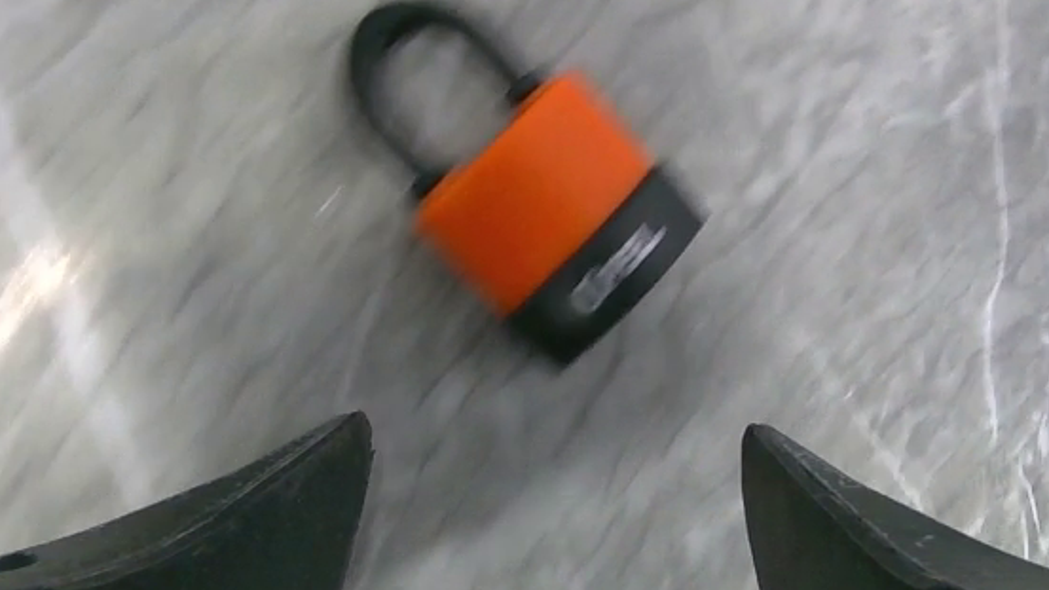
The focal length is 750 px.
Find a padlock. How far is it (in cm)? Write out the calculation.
Position in the image: (562, 221)
Endpoints: (366, 16), (640, 297)
Size in pixels = sqrt((640 - 366)**2 + (297 - 16)**2) = 392 px
Actual size ~ 7.4 cm
Depth = focal length * actual size / size in pixels = 750 * 7.4 / 392 = 14.2 cm
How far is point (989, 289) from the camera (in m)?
0.218
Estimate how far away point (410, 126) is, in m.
0.148
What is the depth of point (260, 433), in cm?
14.8
